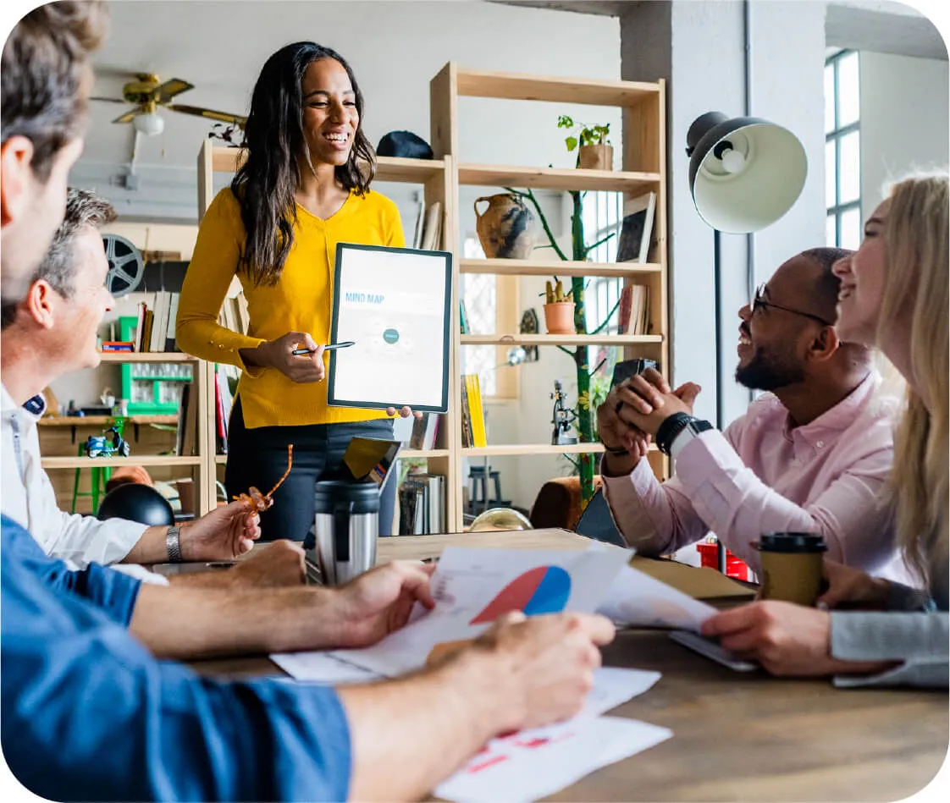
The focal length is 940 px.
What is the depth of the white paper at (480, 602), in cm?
95.3
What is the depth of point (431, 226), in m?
3.816
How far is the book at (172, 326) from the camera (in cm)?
411.7
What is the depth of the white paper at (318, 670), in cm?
91.9
